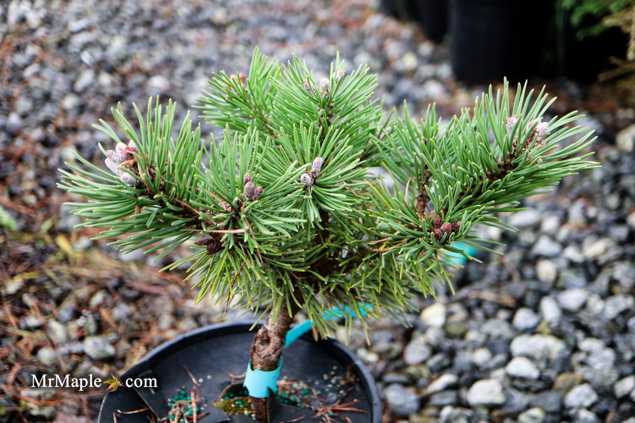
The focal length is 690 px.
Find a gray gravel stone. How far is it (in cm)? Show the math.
Pixel: (537, 347)
Endpoints: (510, 345), (566, 347)
Span in the image = sqrt((566 - 510)**2 + (347 - 345)**2) = 56 px
Physical span ~ 3.8 cm
Distance from the camera = focal length * physical span / span in the image = 690 * 3.8 / 56 = 46.8 cm
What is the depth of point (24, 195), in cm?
51.5
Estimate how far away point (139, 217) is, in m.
0.28
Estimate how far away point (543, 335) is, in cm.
47.8
